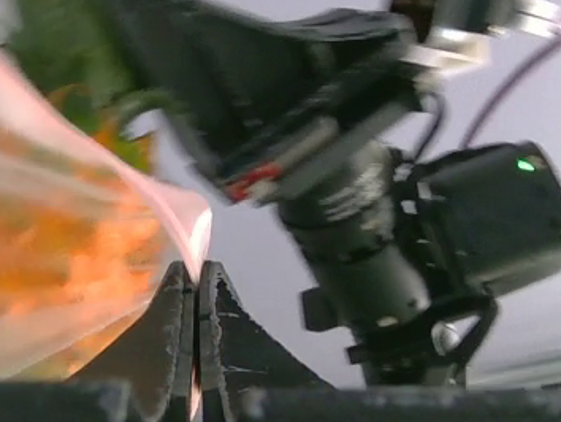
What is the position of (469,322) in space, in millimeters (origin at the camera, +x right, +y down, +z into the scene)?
(96, 57, 333)

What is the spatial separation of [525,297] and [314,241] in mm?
685

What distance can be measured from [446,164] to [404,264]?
51mm

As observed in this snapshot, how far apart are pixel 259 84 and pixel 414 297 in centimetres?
13.3

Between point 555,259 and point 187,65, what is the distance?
18.6 centimetres

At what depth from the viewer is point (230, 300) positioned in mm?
116

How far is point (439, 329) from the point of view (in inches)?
12.57

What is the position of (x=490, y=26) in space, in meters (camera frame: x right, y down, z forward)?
(0.094, -0.083, 0.289)

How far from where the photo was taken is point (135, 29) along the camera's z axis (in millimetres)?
225

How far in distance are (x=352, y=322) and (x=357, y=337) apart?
0.011m

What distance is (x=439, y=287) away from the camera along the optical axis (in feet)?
1.022

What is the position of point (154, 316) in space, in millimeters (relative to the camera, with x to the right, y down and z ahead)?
(-22, 18, 105)

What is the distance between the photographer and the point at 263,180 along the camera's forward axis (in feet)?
0.808

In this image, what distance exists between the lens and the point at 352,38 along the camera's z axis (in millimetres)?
252

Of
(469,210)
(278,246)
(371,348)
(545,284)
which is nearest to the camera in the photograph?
(469,210)

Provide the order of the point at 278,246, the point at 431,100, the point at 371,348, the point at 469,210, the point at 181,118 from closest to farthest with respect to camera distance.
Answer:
the point at 181,118
the point at 431,100
the point at 469,210
the point at 371,348
the point at 278,246

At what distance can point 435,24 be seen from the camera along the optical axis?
28.0cm

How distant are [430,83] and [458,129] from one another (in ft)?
1.661

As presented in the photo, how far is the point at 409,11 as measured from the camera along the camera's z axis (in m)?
0.292

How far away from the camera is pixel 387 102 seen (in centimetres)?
25.8

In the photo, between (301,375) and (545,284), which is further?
(545,284)

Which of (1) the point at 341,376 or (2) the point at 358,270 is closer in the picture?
(2) the point at 358,270

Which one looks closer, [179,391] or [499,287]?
[179,391]
